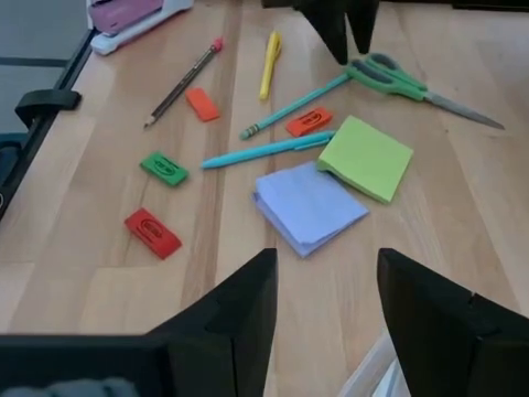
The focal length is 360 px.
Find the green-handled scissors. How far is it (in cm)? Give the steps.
Position in the image: (377, 72)
Edge pixels: (354, 59), (486, 125)
Size in pixels = sqrt((486 - 354)^2 + (125 - 59)^2) = 148 px
Actual size ≈ 16.9 cm
Distance from the camera = focal length * actual size / size in pixels = 360 * 16.9 / 148 = 41.1 cm
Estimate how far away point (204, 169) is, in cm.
33.8
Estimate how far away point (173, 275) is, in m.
0.27
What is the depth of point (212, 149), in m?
0.35
